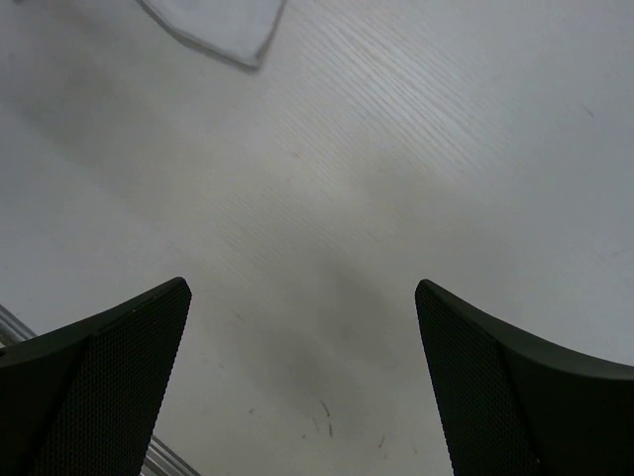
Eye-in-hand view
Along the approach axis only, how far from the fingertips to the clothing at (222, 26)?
24.7cm ahead.
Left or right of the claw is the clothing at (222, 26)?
Left, I think.
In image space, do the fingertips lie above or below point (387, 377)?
The fingertips appear above point (387, 377) in the image.
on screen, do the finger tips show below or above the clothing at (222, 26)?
The finger tips appear below the clothing at (222, 26) in the image.
